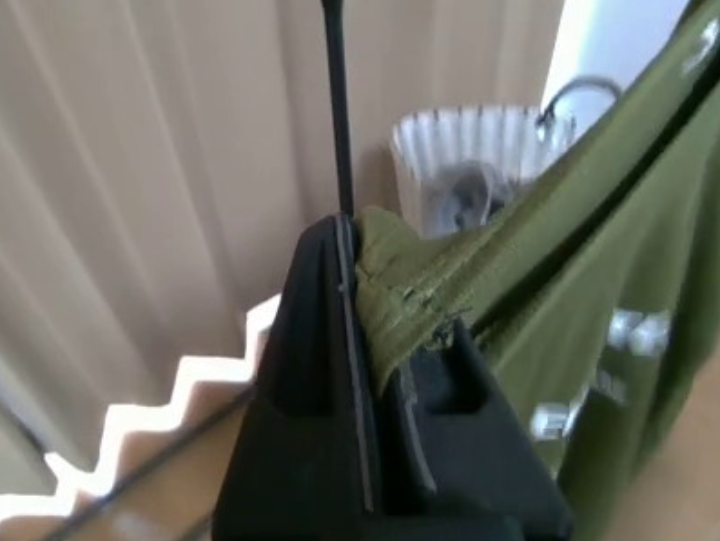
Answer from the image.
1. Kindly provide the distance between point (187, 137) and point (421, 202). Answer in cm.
Roughly 36.0 cm.
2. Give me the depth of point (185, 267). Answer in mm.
Roughly 975 mm.
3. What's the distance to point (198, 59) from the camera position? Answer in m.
Roughly 0.820 m.
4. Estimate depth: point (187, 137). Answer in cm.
Roughly 85.6 cm.
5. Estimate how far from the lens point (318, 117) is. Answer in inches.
Roughly 40.5 in.
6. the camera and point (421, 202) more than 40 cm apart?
Yep.
